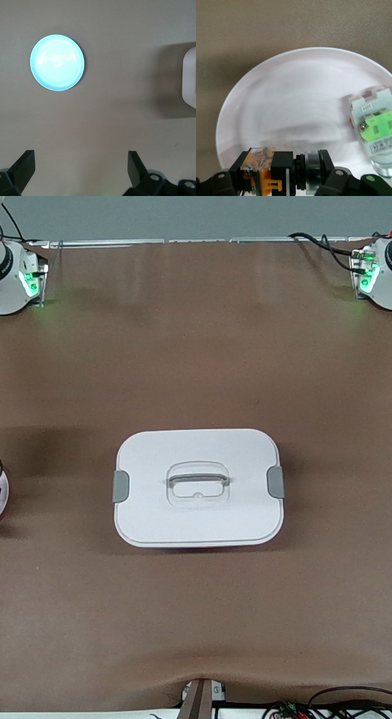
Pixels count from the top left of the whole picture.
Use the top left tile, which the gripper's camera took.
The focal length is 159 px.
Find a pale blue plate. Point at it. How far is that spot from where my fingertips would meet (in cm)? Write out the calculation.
Where the fingertips would meet: pixel (81, 159), depth: about 16.4 cm
Pale blue plate: pixel (56, 62), depth: about 54.0 cm
Ahead = object depth - fingertip depth = 54.0 - 16.4 = 37.6 cm
Right of the fingertips: about -10.6 cm
Down from the fingertips: about -19.0 cm
Total distance = sqrt(ahead^2 + right^2 + down^2) = sqrt(37.6^2 + (-10.6)^2 + (-19.0)^2) = 43.4 cm
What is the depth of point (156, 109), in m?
0.56
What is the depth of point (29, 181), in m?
0.66
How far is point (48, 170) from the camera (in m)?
0.64
